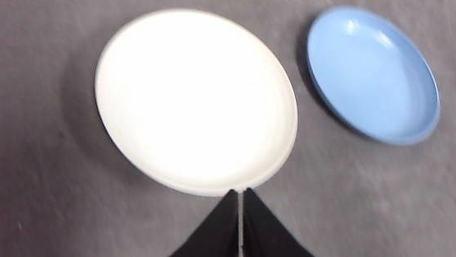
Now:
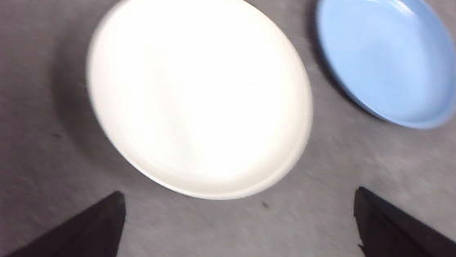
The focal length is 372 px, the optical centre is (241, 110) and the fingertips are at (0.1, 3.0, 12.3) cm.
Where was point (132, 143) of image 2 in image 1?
[130, 142]
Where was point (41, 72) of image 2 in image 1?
[53, 79]
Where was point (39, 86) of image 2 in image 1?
[49, 92]
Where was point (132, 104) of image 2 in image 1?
[133, 110]
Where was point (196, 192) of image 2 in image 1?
[185, 186]
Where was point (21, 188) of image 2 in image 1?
[25, 179]
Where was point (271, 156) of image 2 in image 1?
[258, 161]
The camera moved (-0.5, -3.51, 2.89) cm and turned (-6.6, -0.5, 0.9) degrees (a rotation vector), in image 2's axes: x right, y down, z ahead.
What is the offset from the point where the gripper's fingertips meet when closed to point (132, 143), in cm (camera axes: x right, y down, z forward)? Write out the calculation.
In image 1: (130, 142)
Lens distortion: small
Without the rotation = (130, 142) rotated by (6.6, 0.5, -0.9) degrees = (134, 101)
Disparity in y = 101 - 143 = -42 px
Pixels from centre = 101 - 110 = -9 px
Depth = (focal length * move down - pixels from centre * move ahead) / disparity = (372 * (-3.51) - (-9) * 2.89) / (-42) = (-1305.72 - (-26.01)) / (-42) = -1279.71 / (-42) = 30.5 cm
Right of the camera = (x - centre x) * depth / focal length = (132 - 241) * 30.5 / 372 = -8.9 cm
Down from the camera = (y - centre y) * depth / focal length = (143 - 110) * 30.5 / 372 = 2.7 cm
From the fingertips = (right, down, depth) - fingertips = (-8.9, 2.7, 30.5) - (0.1, 3.0, 12.3) = (-9.0, -0.3, 18.2) cm
Between the fingers? no
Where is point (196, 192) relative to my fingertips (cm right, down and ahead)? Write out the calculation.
In image 1: (185, 186)
Lens distortion: small
Without the rotation = (185, 186) rotated by (6.6, 0.5, -0.9) degrees = (190, 143)
Disparity in y = 143 - 192 = -49 px
Pixels from centre = 143 - 110 = 33 px
Depth = (focal length * move down - pixels from centre * move ahead) / disparity = (372 * (-3.51) - 33 * 2.89) / (-49) = (-1305.72 - 95.37) / (-49) = -1401.09 / (-49) = 28.6 cm
Right of the camera = (x - centre x) * depth / focal length = (196 - 241) * 28.6 / 372 = -3.5 cm
Down from the camera = (y - centre y) * depth / focal length = (192 - 110) * 28.6 / 372 = 6.3 cm
From the fingertips = (right, down, depth) - fingertips = (-3.5, 6.3, 28.6) - (0.1, 3.0, 12.3) = (-3.6, 3.3, 16.3) cm
Between the fingers? no
